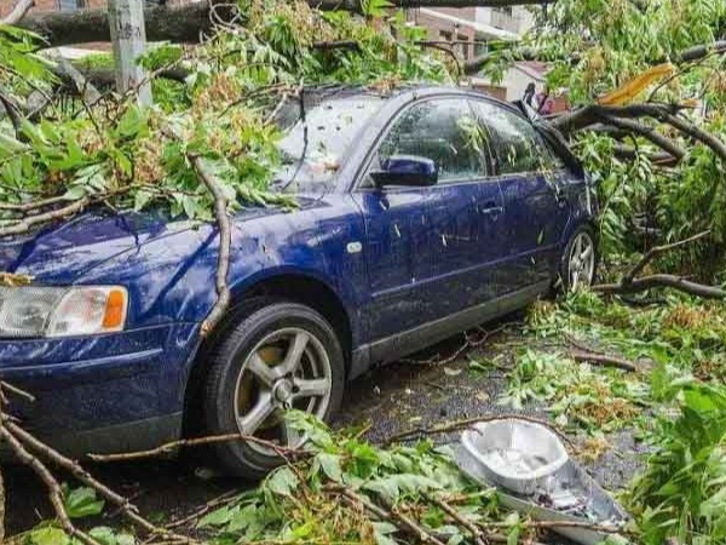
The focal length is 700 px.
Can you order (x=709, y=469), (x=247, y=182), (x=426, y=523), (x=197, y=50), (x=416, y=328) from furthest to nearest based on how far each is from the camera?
(x=197, y=50), (x=416, y=328), (x=247, y=182), (x=426, y=523), (x=709, y=469)

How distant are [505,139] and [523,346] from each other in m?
1.27

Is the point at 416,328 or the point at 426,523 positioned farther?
the point at 416,328

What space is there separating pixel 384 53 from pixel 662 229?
2638 millimetres

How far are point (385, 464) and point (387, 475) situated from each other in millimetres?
56

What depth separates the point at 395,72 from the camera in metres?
5.02

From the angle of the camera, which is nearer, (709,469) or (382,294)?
(709,469)

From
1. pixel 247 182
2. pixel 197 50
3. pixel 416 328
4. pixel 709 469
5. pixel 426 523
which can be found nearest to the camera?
pixel 709 469

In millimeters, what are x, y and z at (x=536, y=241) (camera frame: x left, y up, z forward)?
(-1079, 192, 4420)

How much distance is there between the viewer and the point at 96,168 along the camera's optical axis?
2.70 m

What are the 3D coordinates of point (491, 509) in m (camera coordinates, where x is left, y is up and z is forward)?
(-0.43, -0.79, 2.36)

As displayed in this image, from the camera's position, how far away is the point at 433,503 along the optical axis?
2.28m

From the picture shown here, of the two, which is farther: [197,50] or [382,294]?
[197,50]

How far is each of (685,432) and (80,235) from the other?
2047 millimetres

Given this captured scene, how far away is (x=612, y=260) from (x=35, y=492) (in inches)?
199

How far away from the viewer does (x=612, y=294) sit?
5299 millimetres

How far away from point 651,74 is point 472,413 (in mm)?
3005

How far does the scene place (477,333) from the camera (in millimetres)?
4606

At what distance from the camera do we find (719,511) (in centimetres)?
177

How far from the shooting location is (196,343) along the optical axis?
8.10 ft

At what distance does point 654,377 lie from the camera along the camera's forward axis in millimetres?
2144

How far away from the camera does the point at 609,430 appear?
3.27m

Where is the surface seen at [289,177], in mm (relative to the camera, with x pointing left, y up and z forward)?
(335, 434, 3216)
